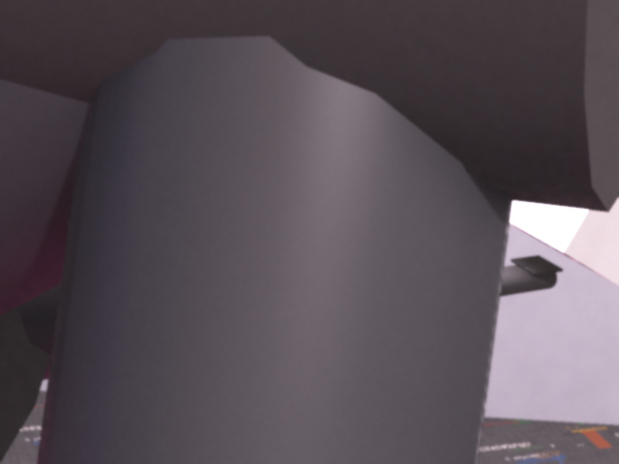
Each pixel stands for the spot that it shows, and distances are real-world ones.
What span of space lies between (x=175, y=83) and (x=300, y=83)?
1.9 centimetres

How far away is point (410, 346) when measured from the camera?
22.3cm

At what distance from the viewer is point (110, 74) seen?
23.3 cm

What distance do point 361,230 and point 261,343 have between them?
0.072ft

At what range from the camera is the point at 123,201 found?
22.7 centimetres

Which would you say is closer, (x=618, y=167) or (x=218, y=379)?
(x=218, y=379)

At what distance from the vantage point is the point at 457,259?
227 mm

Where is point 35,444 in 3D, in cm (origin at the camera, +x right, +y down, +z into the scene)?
(-58.8, 45.5, 317.8)

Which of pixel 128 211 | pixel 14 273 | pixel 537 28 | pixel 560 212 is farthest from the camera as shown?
pixel 560 212

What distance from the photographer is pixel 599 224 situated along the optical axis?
0.506 meters

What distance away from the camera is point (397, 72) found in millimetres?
212

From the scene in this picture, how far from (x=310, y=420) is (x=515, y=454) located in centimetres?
303.5

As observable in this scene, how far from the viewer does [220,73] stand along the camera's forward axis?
21.9 cm

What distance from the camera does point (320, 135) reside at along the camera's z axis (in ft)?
0.712

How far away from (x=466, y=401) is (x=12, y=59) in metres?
0.091

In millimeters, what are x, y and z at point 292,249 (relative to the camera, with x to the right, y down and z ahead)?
(-2, 3, 217)

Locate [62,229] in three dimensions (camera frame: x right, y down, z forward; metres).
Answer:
(-0.044, 0.000, 0.262)

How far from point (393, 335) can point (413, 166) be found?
2.5 centimetres

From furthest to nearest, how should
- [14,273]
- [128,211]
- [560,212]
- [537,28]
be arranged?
[560,212]
[14,273]
[128,211]
[537,28]

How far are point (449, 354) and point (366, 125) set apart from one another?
39 mm

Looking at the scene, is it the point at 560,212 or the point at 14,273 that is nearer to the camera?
the point at 14,273

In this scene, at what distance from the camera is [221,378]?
0.216 metres
